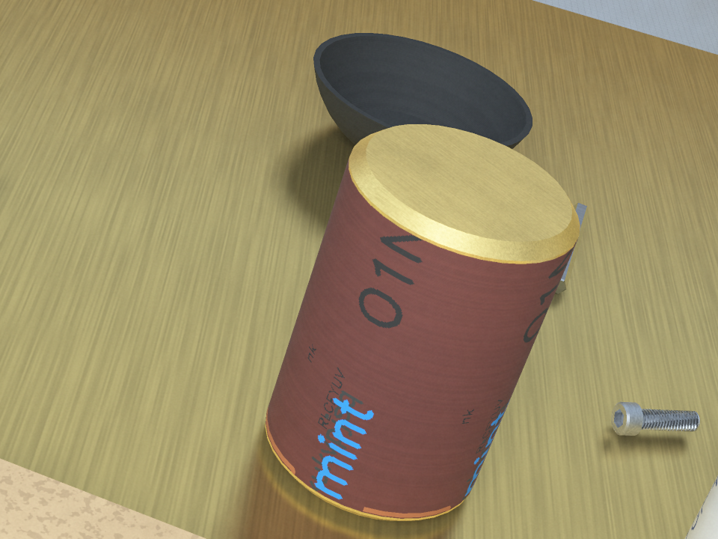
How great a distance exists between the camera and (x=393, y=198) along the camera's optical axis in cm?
46.8

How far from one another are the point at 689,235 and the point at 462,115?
0.12 metres

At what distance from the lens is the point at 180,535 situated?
0.42 m

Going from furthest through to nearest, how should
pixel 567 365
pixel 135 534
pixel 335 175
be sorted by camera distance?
pixel 335 175 > pixel 567 365 > pixel 135 534

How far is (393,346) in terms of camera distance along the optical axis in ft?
1.58

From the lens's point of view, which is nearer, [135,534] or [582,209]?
[135,534]

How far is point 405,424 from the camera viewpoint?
1.619 feet

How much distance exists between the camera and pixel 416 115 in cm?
76.8

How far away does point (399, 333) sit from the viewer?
1.568ft

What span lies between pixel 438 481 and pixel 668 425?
0.422ft

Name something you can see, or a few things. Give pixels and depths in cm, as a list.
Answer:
- can (417, 320): 47.4 cm
- bolt (651, 419): 59.8 cm

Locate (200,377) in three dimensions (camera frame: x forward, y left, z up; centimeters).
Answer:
(55.5, 5.5, -3.7)

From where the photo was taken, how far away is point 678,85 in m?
0.91

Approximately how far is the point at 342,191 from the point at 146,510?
114mm

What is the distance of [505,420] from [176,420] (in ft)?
0.41

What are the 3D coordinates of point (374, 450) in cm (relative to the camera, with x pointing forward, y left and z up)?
(50.0, -0.5, -5.6)

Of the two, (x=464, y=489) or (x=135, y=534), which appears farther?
(x=464, y=489)

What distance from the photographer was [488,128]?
0.76 m
